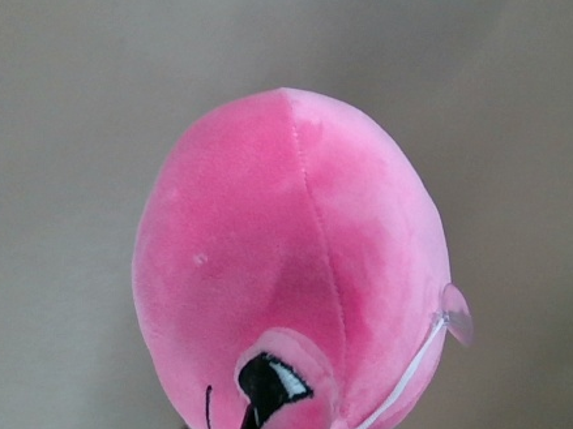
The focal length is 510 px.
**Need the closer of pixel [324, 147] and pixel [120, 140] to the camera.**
pixel [324, 147]

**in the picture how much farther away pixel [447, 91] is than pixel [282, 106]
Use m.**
0.316

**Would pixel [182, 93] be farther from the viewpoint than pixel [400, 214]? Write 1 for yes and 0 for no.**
1

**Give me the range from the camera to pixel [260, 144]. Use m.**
0.165

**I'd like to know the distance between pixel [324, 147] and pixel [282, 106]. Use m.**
0.022

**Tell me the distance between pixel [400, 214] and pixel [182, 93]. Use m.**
0.361

